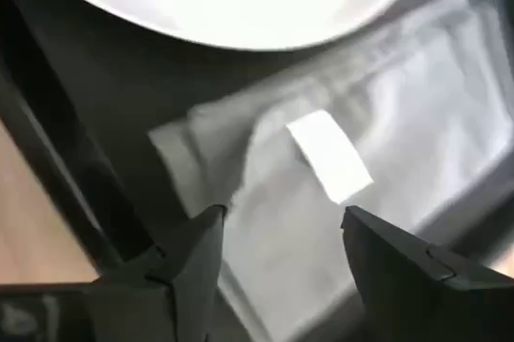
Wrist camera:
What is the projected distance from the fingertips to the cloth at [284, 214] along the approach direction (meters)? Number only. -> 0.05
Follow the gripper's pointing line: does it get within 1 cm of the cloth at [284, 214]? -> No.
